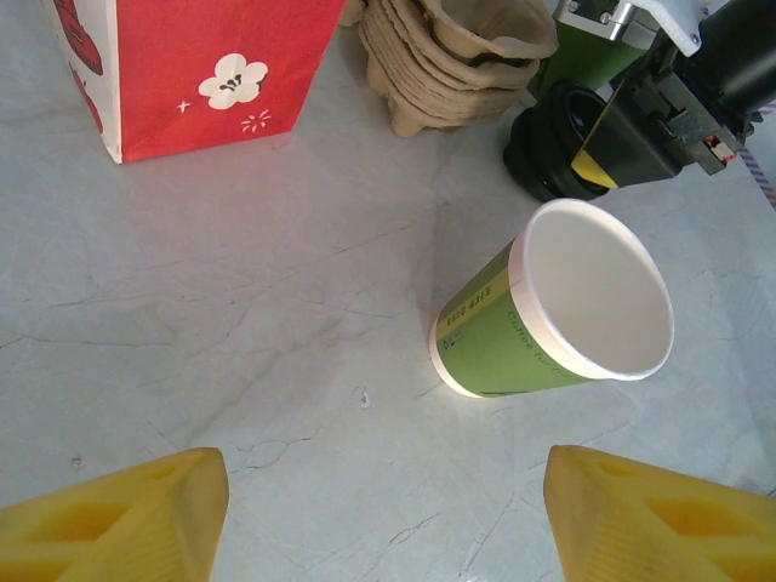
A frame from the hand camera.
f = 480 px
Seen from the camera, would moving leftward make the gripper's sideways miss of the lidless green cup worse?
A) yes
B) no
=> A) yes
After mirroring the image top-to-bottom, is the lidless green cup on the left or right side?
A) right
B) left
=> A) right
